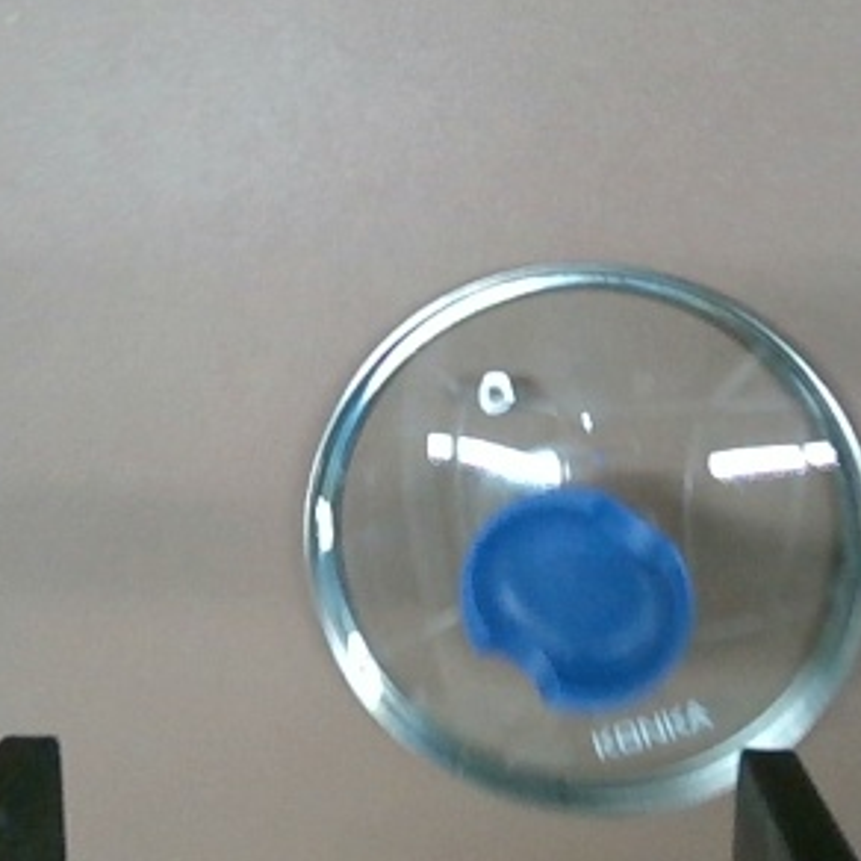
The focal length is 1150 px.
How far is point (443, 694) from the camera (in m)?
0.367
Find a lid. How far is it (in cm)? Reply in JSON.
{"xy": [594, 532], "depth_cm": 30.3}
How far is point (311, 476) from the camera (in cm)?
36.0
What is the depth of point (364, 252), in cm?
35.1
